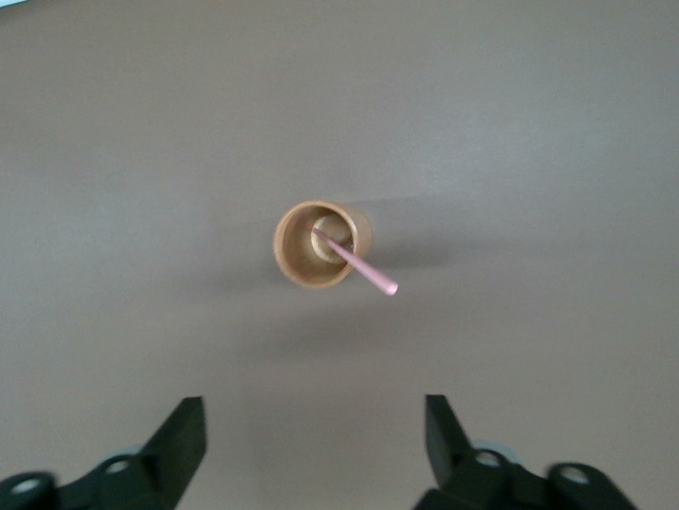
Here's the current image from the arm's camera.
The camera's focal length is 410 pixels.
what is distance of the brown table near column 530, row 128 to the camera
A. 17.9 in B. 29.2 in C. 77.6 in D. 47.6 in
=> A
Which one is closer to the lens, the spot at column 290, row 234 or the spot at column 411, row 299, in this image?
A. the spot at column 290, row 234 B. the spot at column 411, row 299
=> A
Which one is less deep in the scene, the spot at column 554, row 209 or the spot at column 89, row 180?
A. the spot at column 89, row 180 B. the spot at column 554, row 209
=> B
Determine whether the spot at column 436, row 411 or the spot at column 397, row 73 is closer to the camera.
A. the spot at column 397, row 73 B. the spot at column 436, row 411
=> B
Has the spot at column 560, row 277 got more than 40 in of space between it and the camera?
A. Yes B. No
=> B
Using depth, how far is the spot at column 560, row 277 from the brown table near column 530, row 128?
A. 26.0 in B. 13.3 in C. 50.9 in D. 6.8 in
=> D
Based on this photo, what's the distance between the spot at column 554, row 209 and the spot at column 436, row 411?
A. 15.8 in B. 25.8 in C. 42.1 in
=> A
